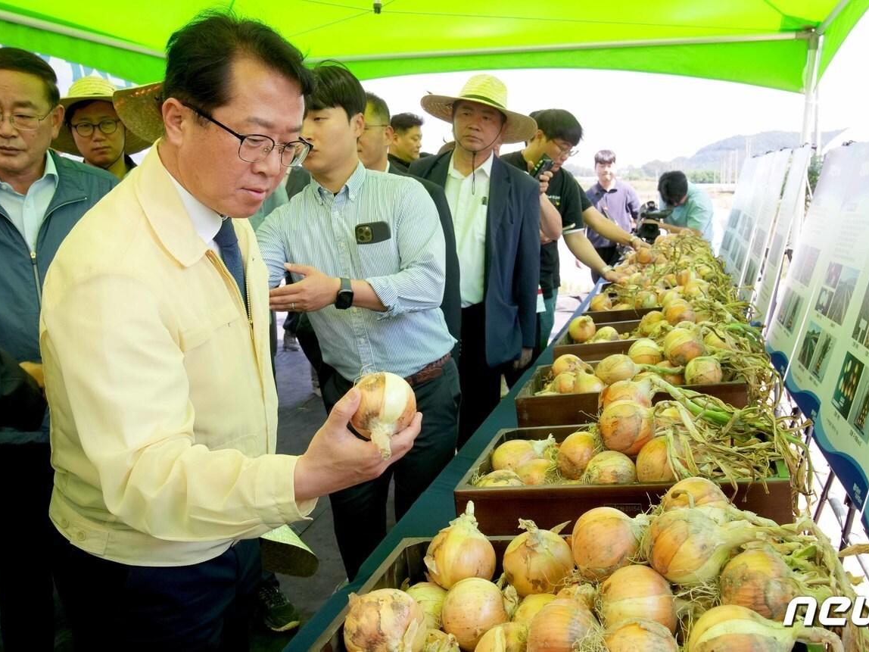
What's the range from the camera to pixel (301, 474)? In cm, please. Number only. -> 97.1
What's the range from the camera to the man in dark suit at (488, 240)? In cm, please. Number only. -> 245.2
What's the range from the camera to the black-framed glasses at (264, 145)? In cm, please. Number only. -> 107.0
